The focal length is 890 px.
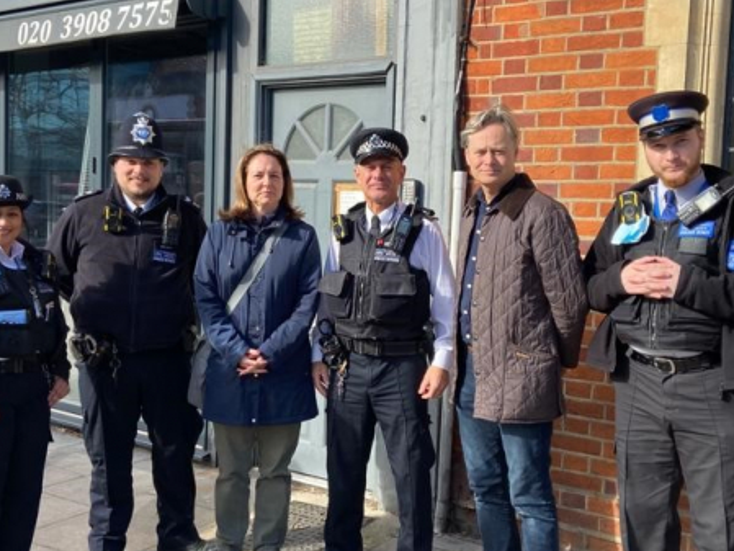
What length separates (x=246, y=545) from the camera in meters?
4.35

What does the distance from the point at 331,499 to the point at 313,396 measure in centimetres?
44

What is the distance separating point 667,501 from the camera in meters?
3.12

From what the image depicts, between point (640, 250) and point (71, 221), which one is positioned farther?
point (71, 221)

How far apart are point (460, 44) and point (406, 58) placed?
0.33 meters

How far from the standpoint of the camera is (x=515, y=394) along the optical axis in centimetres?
330

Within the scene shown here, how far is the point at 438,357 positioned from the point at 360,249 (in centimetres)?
55

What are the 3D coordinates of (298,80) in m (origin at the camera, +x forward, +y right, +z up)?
(5.16, -0.40, 1.12)

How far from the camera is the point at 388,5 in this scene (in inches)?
190

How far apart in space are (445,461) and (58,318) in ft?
6.64

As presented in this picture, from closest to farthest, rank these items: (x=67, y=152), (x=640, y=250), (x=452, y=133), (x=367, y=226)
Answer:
(x=640, y=250) < (x=367, y=226) < (x=452, y=133) < (x=67, y=152)

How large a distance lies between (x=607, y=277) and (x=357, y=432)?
122 centimetres

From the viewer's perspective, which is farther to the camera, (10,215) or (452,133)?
(452,133)

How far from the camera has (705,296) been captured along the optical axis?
287 centimetres

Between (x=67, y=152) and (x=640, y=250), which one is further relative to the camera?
(x=67, y=152)

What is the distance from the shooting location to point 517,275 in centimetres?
334

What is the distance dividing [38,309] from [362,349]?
127cm

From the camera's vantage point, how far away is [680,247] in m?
3.01

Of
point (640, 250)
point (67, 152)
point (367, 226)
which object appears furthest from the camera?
point (67, 152)

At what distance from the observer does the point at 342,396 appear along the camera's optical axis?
12.1ft

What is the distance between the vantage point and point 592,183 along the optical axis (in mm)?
4009

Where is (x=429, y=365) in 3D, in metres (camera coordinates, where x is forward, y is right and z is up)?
(3.62, 0.25, -0.37)

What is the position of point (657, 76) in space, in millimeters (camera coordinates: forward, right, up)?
(3817, 1255, 860)
